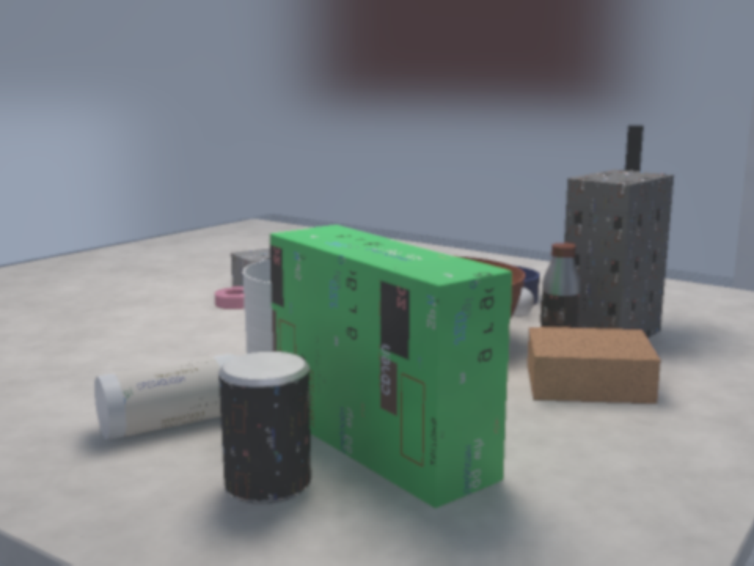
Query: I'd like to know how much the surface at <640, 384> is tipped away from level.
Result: ~90°
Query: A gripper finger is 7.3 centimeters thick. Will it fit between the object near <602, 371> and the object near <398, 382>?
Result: yes
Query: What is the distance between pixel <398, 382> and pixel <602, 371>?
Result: ~29.7 centimeters
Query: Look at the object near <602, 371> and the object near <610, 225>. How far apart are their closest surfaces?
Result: ~5.4 centimeters
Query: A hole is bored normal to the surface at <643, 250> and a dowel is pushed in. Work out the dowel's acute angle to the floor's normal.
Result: ~90°
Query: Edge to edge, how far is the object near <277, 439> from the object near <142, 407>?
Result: ~10.4 centimeters
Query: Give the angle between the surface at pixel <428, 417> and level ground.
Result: ~90°
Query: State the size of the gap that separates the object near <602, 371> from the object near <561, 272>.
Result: ~2.6 centimeters
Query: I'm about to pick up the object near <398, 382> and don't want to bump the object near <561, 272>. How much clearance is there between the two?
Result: ~27.2 centimeters
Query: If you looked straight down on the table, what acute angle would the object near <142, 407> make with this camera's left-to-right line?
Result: ~29°
